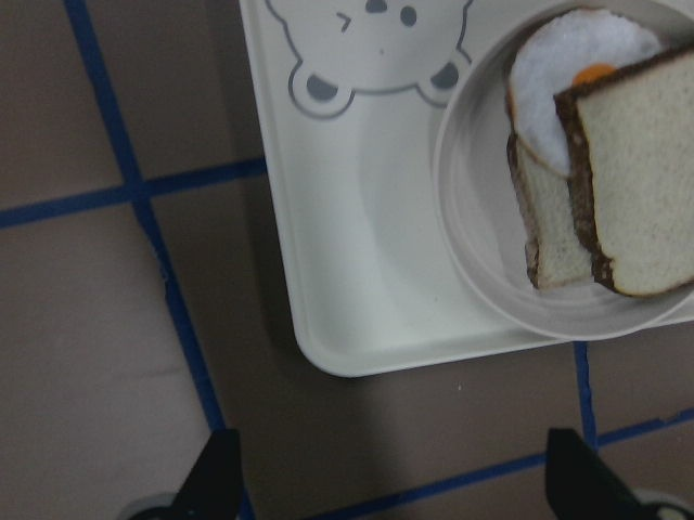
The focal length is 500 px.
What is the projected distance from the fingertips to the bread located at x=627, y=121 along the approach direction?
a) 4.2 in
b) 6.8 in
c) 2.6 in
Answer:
a
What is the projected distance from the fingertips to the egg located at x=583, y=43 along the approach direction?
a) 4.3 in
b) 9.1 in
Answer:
a
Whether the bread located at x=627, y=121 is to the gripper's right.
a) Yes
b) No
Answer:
a
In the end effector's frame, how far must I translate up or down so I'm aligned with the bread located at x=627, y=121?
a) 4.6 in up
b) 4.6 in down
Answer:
a
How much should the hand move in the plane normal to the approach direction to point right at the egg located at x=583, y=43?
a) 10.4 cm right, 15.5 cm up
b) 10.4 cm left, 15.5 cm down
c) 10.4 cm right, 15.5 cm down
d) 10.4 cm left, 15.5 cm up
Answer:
a
